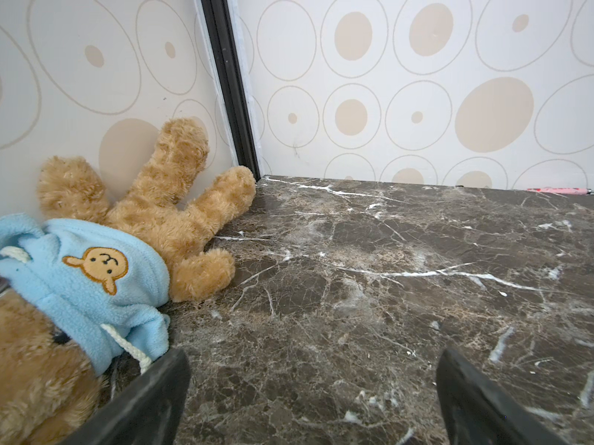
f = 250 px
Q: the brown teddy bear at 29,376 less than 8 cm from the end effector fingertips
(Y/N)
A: N
